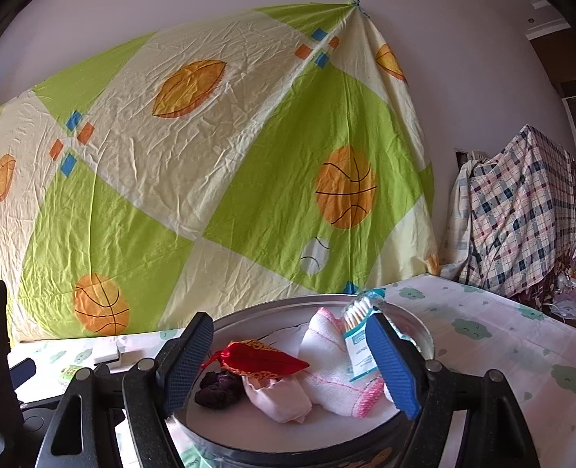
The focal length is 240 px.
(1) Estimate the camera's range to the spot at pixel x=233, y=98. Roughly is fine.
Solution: 39 centimeters
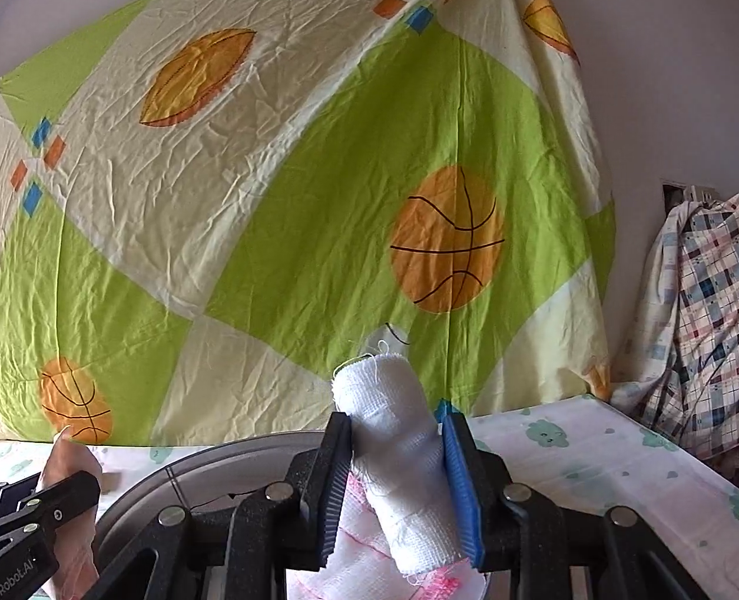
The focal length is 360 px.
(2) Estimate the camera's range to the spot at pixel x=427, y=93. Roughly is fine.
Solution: 38 centimeters
